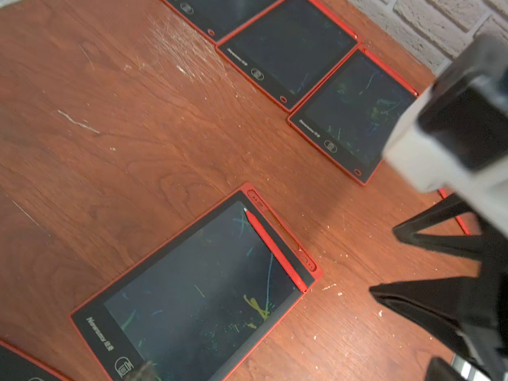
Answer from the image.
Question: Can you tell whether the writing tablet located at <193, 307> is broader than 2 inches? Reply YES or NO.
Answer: YES

